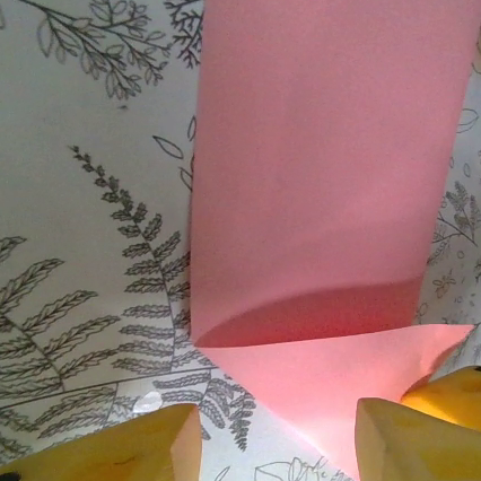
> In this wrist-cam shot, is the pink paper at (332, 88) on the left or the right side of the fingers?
Right.
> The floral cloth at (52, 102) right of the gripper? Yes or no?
No.
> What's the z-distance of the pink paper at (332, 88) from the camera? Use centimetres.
Roughly 11.6 centimetres.
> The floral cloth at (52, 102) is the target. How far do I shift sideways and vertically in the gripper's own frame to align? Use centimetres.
Left 4.0 centimetres, up 6.4 centimetres.
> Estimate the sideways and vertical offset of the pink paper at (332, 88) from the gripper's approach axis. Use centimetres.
Right 1.4 centimetres, up 6.2 centimetres.
